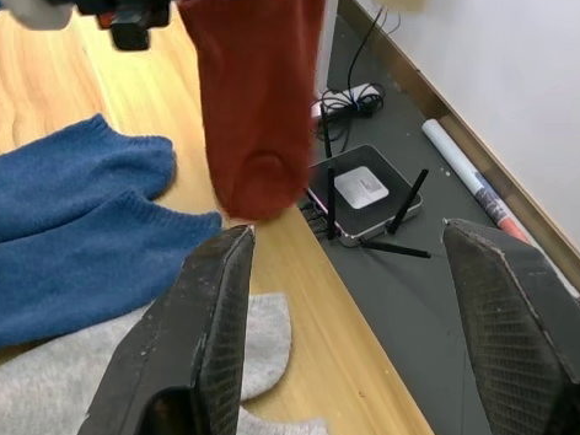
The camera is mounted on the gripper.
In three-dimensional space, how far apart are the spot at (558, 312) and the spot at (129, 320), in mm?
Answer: about 276 mm
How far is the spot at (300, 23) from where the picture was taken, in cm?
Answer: about 25.4 cm
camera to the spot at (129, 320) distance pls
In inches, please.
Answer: about 11.9 in
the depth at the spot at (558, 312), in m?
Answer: about 0.064 m
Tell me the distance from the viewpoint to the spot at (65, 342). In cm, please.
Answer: about 28.9 cm
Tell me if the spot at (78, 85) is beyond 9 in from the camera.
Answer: yes
